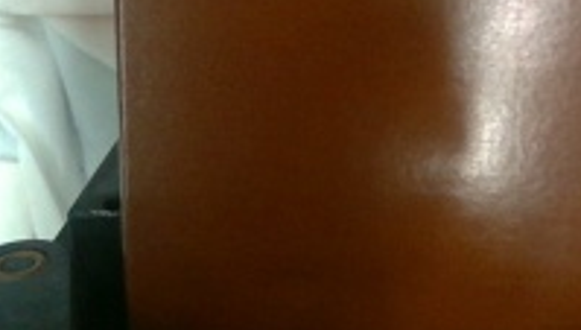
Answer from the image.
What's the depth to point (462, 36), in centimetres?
Approximately 6.4 centimetres
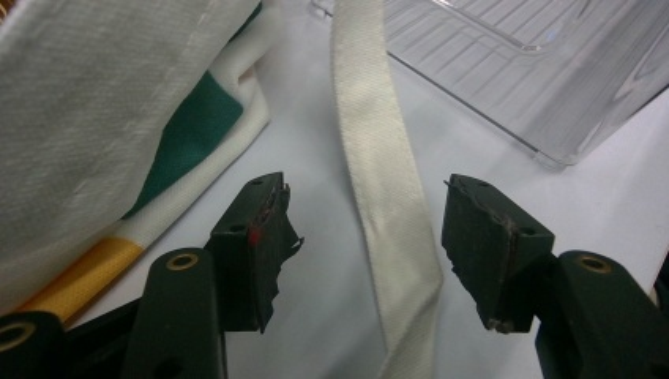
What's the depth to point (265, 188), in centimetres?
Approximately 9.0 centimetres
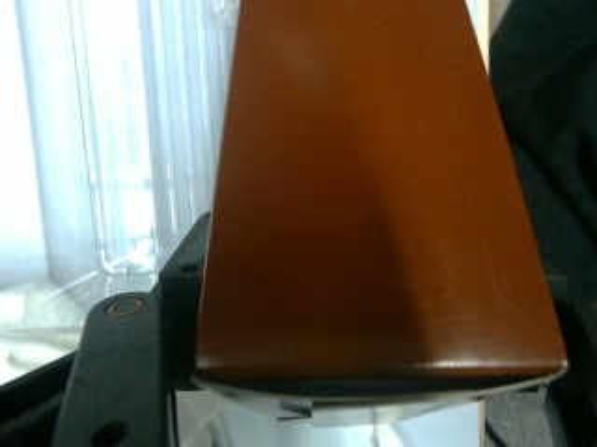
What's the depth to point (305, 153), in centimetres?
Approximately 8.3 centimetres
